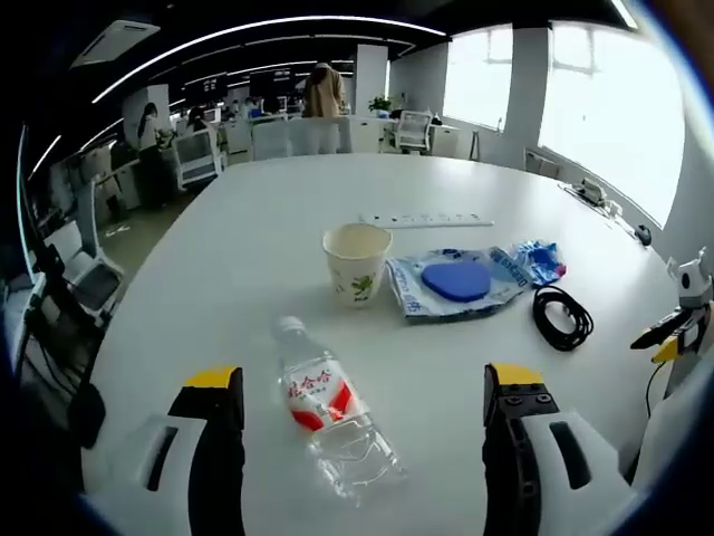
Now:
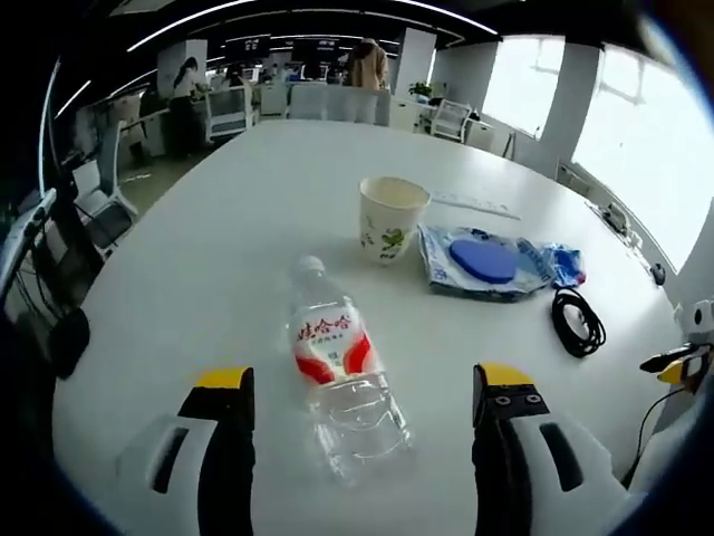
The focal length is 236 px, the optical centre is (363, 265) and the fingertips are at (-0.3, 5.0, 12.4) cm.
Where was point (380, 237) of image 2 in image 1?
[350, 285]
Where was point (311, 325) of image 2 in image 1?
[297, 383]
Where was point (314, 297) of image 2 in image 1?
[297, 356]
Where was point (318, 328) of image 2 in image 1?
[303, 385]
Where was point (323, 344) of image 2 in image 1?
[310, 398]
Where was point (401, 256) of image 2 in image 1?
[373, 296]
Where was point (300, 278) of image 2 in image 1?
[282, 337]
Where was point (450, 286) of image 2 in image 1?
[425, 316]
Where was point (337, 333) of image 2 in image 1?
[320, 387]
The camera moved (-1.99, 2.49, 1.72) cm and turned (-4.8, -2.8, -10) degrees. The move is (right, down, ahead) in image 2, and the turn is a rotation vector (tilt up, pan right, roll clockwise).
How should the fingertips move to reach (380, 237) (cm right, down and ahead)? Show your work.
Match in image 1: (350, 285)
Lens distortion: small
Without the rotation = (350, 285) rotated by (4.8, 2.8, 10) degrees = (360, 264)
Disparity in y = 264 − 237 = 27 px
Pixels from centre = 264 − 265 = -1 px
Depth = (focal length × move down − pixels from centre × move ahead) / disparity = (236 × 2.49 − (-1) × 1.72) / 27 = (587.64 − (-1.72)) / 27 = 589.36 / 27 = 21.8 cm
Right of the camera = (x − centre x) × depth / focal length = (380 − 363) × 21.8 / 236 = 1.6 cm
Down from the camera = (y − centre y) × depth / focal length = (237 − 265) × 21.8 / 236 = -2.6 cm
From the fingertips = (right, down, depth) − fingertips = (1.6, -2.6, 21.8) − (-0.3, 5.0, 12.4) = (1.9, -7.6, 9.4) cm
If I closed now, would that point be between the fingertips? no
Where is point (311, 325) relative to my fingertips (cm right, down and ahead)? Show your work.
Match in image 1: (297, 383)
Lens distortion: too large to triangulate
Estimated depth ≈ 13.7 cm
Right of the camera = (x − centre x) × depth / focal length = (311 − 363) × 13.7 / 236 = -3.0 cm
Down from the camera = (y − centre y) × depth / focal length = (325 − 265) × 13.7 / 236 = 3.5 cm
From the fingertips = (right, down, depth) − fingertips = (-3.0, 3.5, 13.7) − (-0.3, 5.0, 12.4) = (-2.7, -1.5, 1.3) cm
If I closed now, would that point be between the fingertips? maybe
